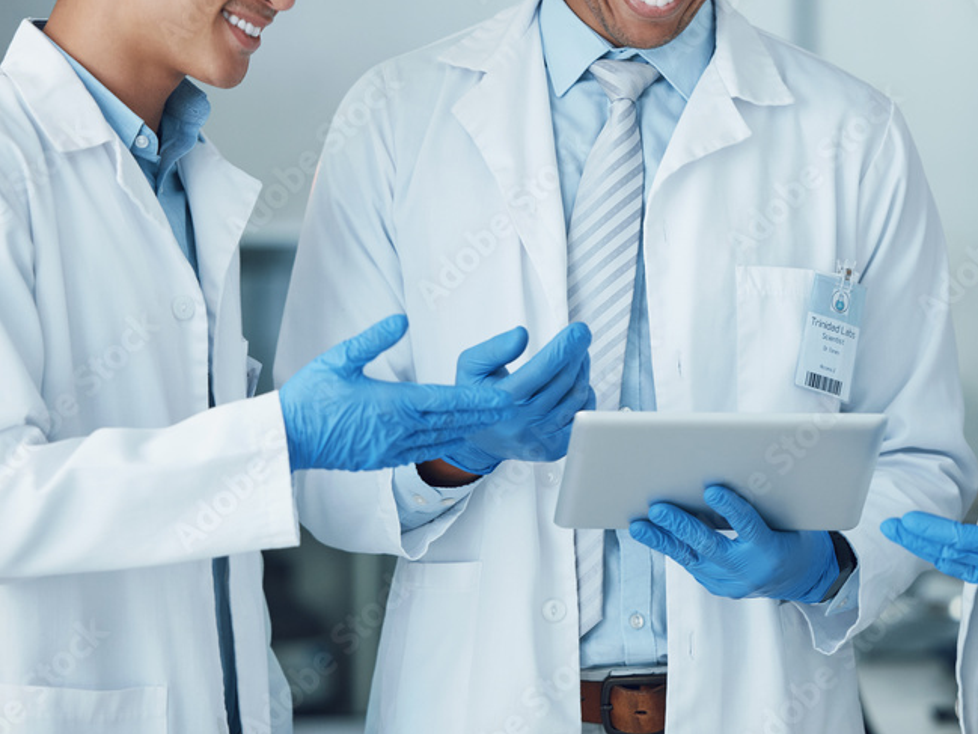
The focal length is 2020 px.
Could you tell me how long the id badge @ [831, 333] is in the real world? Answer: 11 cm
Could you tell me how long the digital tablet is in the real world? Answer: 23 cm
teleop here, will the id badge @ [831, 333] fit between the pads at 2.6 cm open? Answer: no
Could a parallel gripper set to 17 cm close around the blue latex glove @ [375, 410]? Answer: yes
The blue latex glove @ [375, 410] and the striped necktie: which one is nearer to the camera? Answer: the blue latex glove
